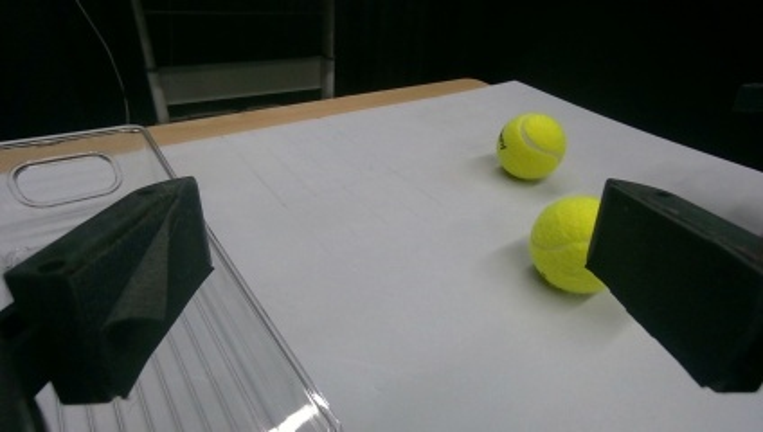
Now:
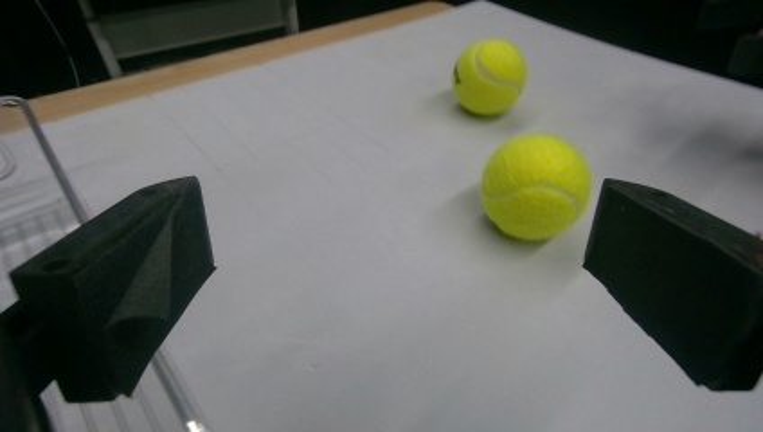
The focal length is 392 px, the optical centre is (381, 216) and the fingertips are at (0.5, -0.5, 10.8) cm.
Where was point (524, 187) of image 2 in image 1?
[575, 241]
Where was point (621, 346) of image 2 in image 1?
[671, 401]
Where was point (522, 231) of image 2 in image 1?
[571, 283]
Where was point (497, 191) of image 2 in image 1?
[549, 243]
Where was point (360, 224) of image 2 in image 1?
[415, 264]
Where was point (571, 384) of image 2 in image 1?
out of view
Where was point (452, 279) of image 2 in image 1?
[504, 322]
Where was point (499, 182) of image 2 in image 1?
[551, 235]
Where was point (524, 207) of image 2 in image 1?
[575, 260]
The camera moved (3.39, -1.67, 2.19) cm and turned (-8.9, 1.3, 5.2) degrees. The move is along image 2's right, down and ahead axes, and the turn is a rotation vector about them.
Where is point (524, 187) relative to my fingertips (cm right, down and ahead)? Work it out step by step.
In image 1: (575, 241)
Lens distortion: small
With the camera's turn undone = (575, 241) rotated by (8.9, -1.3, -5.2) degrees = (564, 163)
Parallax in x = 564 - 524 = 40 px
Pixels from centre = 564 - 381 = 183 px
Depth = (focal length * move right - pixels from centre * move ahead) / parallax = (392 * 3.39 - 183 * 2.19) / 40 = (1328.88 - 400.77) / 40 = 928.11 / 40 = 23.2 cm
Right of the camera = (x - centre x) * depth / focal length = (524 - 381) * 23.2 / 392 = 8.5 cm
Down from the camera = (y - centre y) * depth / focal length = (187 - 216) * 23.2 / 392 = -1.7 cm
From the fingertips = (right, down, depth) - fingertips = (8.5, -1.7, 23.2) - (0.5, -0.5, 10.8) = (8.0, -1.2, 12.4) cm
Would the fingertips close on that exact spot? no
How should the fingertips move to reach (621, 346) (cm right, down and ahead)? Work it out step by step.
In image 1: (671, 401)
Lens distortion: small
With the camera's turn undone = (671, 401) rotated by (8.9, -1.3, -5.2) degrees = (655, 305)
Parallax in y = 305 - 346 = -41 px
Pixels from centre = 305 - 216 = 89 px
Depth = (focal length * move down - pixels from centre * move ahead) / parallax = (392 * (-1.67) - 89 * 2.19) / (-41) = (-654.64 - 194.91) / (-41) = -849.55 / (-41) = 20.7 cm
Right of the camera = (x - centre x) * depth / focal length = (621 - 381) * 20.7 / 392 = 12.7 cm
Down from the camera = (y - centre y) * depth / focal length = (346 - 216) * 20.7 / 392 = 6.9 cm
From the fingertips = (right, down, depth) - fingertips = (12.7, 6.9, 20.7) - (0.5, -0.5, 10.8) = (12.2, 7.4, 9.9) cm
Would the fingertips close on that exact spot? no
